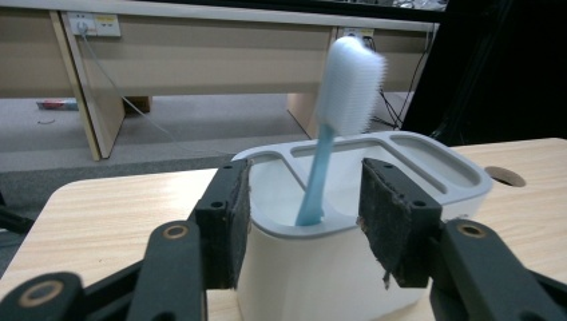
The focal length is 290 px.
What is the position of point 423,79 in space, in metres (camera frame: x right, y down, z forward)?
(0.634, -0.369, 1.310)

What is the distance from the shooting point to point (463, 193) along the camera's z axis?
0.155m

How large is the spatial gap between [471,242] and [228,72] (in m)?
1.481

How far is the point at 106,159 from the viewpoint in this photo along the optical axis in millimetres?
1480

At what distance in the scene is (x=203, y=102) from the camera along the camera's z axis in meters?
2.238

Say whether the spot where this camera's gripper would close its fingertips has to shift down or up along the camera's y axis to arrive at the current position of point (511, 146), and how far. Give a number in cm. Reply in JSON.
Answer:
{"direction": "up", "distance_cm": 3.2}

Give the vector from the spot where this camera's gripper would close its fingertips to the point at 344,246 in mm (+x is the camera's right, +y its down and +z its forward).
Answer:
(18, 32, 20)

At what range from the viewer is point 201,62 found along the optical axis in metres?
1.364

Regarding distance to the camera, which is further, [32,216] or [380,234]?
[32,216]

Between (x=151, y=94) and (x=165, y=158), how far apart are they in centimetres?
34.3

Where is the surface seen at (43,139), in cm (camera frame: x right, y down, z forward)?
(-132.1, -11.6, 158.3)

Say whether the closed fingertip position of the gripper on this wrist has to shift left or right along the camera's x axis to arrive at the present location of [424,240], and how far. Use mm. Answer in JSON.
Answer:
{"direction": "right", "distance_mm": 26}

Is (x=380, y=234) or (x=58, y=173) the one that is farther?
(x=58, y=173)

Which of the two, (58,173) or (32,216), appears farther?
(58,173)

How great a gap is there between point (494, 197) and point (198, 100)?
2161 millimetres

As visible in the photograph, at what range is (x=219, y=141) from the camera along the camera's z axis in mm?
1749

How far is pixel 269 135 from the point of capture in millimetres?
1861

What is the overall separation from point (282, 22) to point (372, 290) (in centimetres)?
140.3

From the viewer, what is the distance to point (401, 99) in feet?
5.918

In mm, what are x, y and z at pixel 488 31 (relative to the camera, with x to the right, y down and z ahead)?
(800, -505, 1121)

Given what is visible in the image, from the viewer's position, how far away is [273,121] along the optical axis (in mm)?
2063

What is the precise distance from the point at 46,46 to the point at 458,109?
5.683 feet

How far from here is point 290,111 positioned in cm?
216.0

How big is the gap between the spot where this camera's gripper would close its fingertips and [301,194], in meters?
0.074

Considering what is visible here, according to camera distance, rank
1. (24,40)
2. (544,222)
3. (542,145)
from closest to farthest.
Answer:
1. (544,222)
2. (542,145)
3. (24,40)

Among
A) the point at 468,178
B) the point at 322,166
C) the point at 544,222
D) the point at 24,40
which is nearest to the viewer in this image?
the point at 322,166

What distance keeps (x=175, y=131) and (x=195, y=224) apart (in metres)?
1.852
